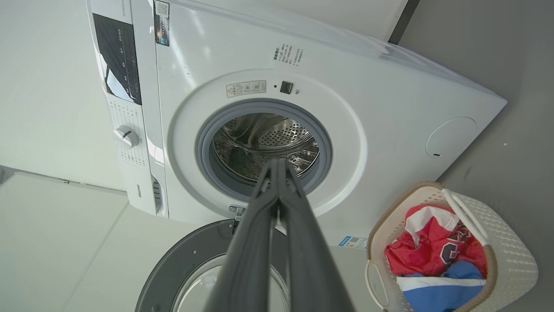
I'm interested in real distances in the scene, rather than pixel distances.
what is distance between the spot at pixel (190, 96) and the spot at pixel (484, 93)
Roughly is fine.
About 59 centimetres apart.

Depth of the spot at pixel (190, 96) from the viewer? Roughly is fine.
Close to 43 centimetres.

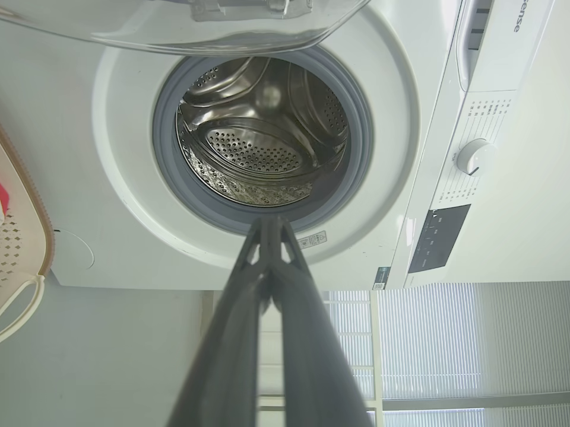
what is distance between the spot at pixel (564, 233) and the spot at pixel (199, 314)
Roughly is fine.
About 159 centimetres apart.

Depth of the spot at pixel (564, 233) from the viewer? Roughly is fine.
Close to 58 centimetres.

